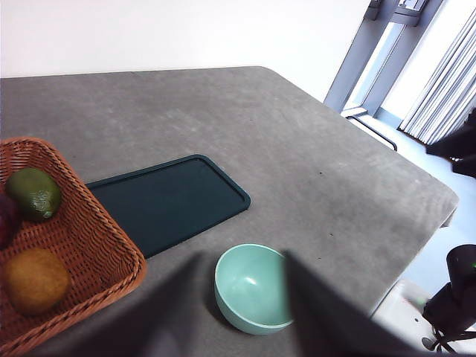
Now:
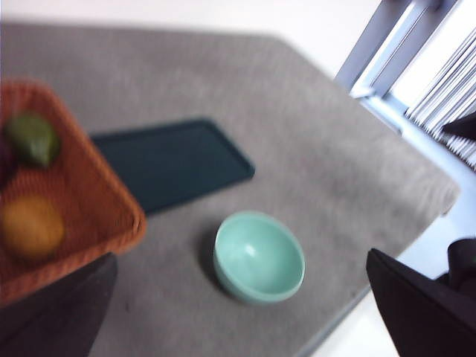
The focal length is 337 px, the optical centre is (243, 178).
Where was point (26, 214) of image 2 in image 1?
[30, 268]
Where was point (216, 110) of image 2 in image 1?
[208, 145]
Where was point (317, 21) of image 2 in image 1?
[300, 49]
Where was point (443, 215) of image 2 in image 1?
[443, 225]
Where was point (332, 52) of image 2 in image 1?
[319, 76]
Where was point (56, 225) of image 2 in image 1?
[60, 276]
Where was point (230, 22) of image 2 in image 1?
[217, 60]
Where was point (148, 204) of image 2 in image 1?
[147, 245]
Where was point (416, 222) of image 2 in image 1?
[416, 235]
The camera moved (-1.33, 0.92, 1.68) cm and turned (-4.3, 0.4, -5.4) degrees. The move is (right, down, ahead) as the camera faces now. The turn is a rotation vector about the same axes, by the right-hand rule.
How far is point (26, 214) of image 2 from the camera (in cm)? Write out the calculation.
Match in image 1: (30, 268)
Lens distortion: small
Corrected for the turn = (30, 268) rotated by (4.3, -0.4, 5.4) degrees = (24, 222)
Parallax in y = 222 - 214 = 8 px, too small to triangulate
Estimated depth: about 33.5 cm
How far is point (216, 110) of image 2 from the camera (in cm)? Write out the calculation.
Match in image 1: (208, 145)
Lens distortion: small
Corrected for the turn = (208, 145) rotated by (4.3, -0.4, 5.4) degrees = (210, 116)
Parallax in x = 210 - 216 = -6 px, too small to triangulate
Estimated depth: about 70.0 cm
